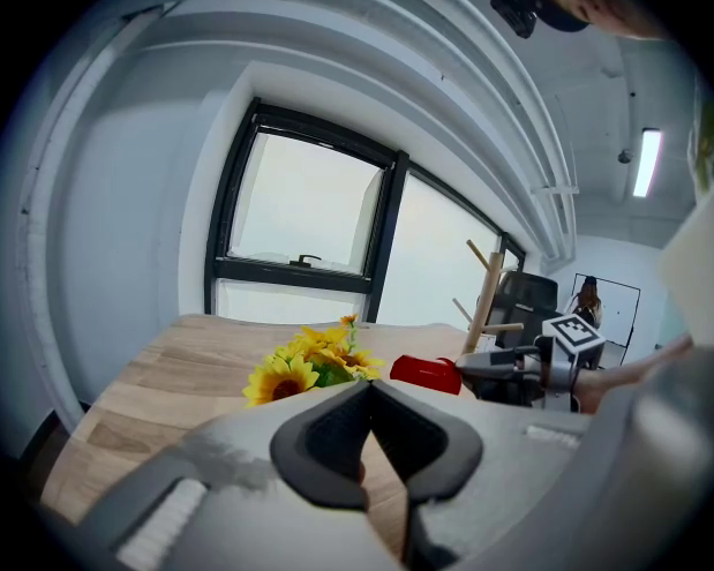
Input: From the camera's point of view, which is nearer: the spot at pixel [339, 362] or the spot at pixel [262, 153]?
Output: The spot at pixel [339, 362]
Input: How much distance separates the camera from the spot at pixel [245, 168] (centimetres)? Roughly is fine.
Output: Approx. 72 cm
Input: quick check: the spot at pixel [224, 239] or the spot at pixel [421, 288] closer to cam?
Output: The spot at pixel [224, 239]
Input: Quick one: the spot at pixel [308, 292] or the spot at pixel [496, 280], which is farther out from the camera?
Output: The spot at pixel [308, 292]
Input: How far is the spot at pixel [224, 239] to the spot at pixel [421, 288] (centimetres)? Roughly is fine.
Output: Approx. 132 cm
